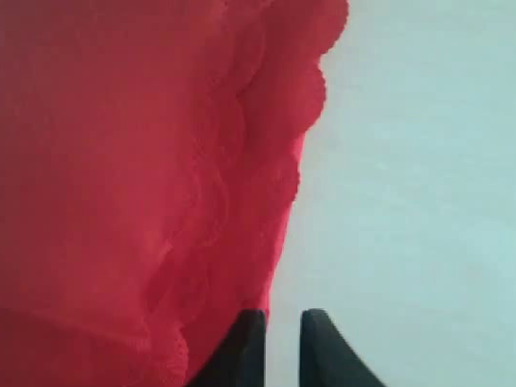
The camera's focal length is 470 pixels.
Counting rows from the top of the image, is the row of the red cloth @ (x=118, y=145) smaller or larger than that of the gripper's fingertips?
Smaller
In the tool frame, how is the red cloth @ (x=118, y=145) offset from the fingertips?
7.9 cm to the left / 2.3 cm up / 13.0 cm forward
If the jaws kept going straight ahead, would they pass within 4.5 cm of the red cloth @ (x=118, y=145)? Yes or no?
No
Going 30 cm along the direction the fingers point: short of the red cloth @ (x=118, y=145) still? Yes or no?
No
